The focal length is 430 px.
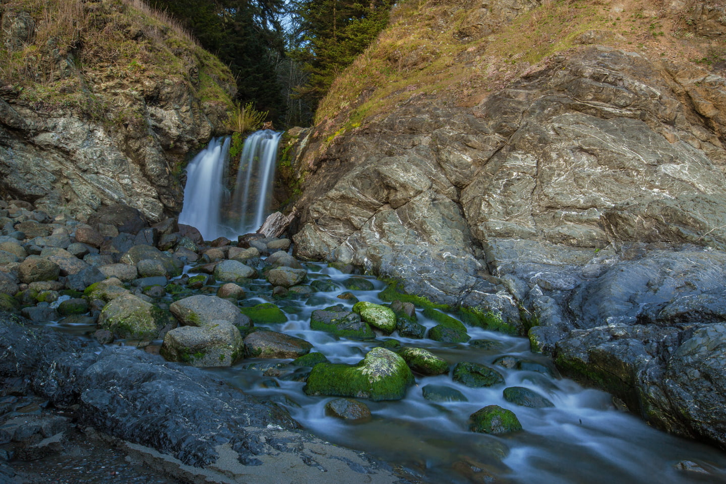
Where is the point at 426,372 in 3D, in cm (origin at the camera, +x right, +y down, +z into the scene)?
(90, 185, 607)

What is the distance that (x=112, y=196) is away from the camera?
12703 mm

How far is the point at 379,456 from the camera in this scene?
421cm

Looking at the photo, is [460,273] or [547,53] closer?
[460,273]

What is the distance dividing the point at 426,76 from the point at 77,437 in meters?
13.3

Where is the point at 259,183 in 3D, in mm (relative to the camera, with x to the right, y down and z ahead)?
(-3780, -2143, 15602)

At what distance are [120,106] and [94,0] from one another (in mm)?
3986

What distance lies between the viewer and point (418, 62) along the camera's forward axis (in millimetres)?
14711

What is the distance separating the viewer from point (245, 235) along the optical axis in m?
13.2

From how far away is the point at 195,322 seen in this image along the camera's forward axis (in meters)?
6.96

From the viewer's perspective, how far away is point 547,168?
10297mm

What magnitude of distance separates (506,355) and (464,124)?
7106 mm

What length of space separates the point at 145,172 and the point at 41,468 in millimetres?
11544

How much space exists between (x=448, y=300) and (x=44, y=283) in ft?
25.9

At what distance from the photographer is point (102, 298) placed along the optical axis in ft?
25.9

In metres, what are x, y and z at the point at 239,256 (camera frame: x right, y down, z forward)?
(-3.29, 0.38, 11.37)

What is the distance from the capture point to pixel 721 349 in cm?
449

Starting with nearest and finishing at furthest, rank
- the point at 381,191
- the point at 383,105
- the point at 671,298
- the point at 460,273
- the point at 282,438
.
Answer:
1. the point at 282,438
2. the point at 671,298
3. the point at 460,273
4. the point at 381,191
5. the point at 383,105

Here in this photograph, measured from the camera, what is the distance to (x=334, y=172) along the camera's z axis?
43.8 feet

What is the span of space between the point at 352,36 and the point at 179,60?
6.46 m

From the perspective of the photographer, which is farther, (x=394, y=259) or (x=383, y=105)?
(x=383, y=105)

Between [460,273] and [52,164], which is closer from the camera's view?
[460,273]

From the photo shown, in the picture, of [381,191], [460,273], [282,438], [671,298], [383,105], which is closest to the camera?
[282,438]
